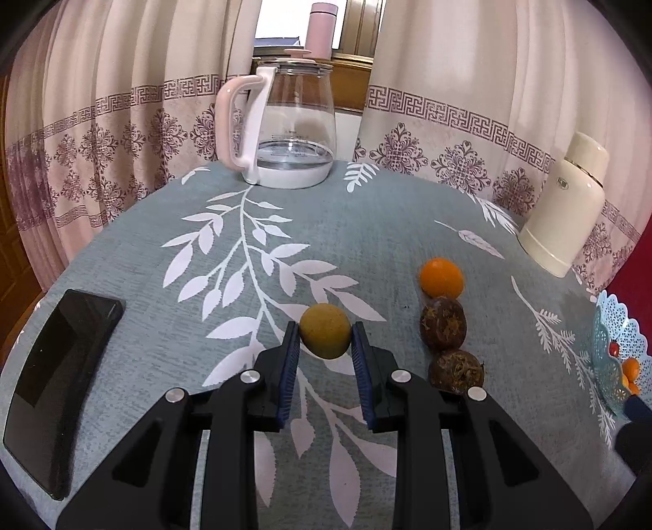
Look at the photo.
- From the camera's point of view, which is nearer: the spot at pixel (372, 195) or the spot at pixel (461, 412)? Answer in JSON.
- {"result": "spot at pixel (461, 412)"}
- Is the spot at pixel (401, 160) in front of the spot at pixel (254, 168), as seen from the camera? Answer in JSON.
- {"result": false}
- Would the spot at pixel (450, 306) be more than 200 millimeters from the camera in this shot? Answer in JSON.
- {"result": false}
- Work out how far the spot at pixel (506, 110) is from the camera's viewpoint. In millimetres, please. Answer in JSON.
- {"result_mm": 348}
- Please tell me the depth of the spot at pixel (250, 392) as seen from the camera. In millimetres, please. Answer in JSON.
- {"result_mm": 72}
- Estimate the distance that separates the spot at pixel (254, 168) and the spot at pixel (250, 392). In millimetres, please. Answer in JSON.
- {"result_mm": 315}
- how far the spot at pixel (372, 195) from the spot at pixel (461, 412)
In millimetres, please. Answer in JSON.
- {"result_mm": 332}
